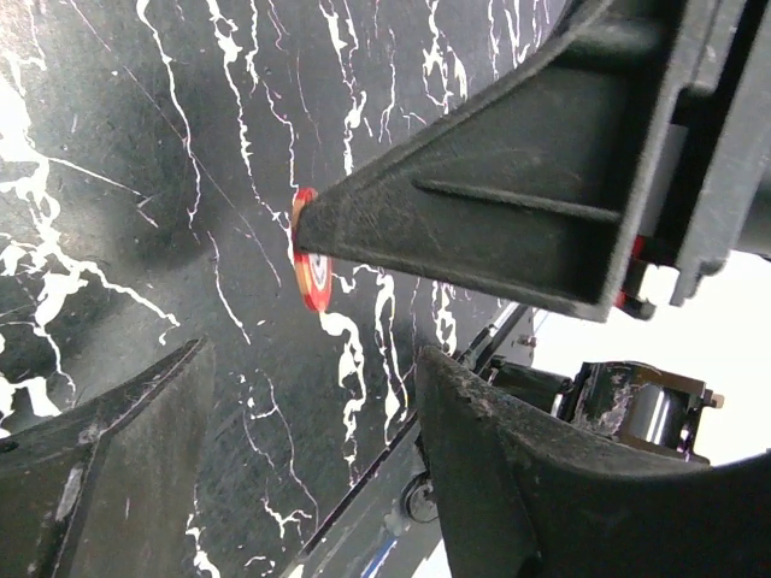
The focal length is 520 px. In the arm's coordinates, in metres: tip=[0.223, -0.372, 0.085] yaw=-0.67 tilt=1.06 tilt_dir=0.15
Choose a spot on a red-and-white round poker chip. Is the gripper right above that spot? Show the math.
Red-and-white round poker chip: pixel (311, 264)
Where the gripper would land: (165, 319)
Error right in the image ≈ 0.004 m
Error up in the image ≈ 0.025 m
Image right, in the arm's axes = (cos(yaw), sin(yaw)) = (cos(-0.67), sin(-0.67)) = (0.784, -0.621)
Image up, in the arm's axes = (-sin(yaw), cos(yaw)) = (0.621, 0.784)
Move = error right * image right + error up * image up = 0.004 * (0.784, -0.621) + 0.025 * (0.621, 0.784) = (0.019, 0.017) m
Goal = tip + move = (0.223, -0.372) + (0.019, 0.017) = (0.242, -0.355) m
Length of the move = sqrt(0.019^2 + 0.017^2) = 0.025 m
Lined up (within 0.02 m)? 0.025 >= 0.02, so no
